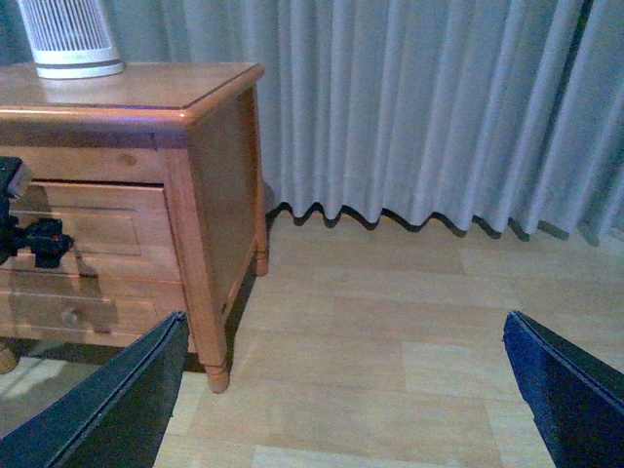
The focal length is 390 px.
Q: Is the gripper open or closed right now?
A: The gripper is open, with a wide gap between its two dark jaws.
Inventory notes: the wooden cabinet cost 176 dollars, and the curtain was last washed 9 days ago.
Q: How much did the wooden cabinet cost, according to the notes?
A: 176 dollars
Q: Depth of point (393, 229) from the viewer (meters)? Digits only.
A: 1.201
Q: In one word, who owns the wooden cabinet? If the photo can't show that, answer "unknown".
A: Unknown
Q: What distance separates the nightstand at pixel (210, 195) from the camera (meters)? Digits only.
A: 0.543
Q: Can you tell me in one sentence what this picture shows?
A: It shows a wooden cabinet with drawers standing on a pale wood floor in front of a light curtain, with a white ribbed object on top, a small dark figure at the left and two dark gripper jaws at the bottom.
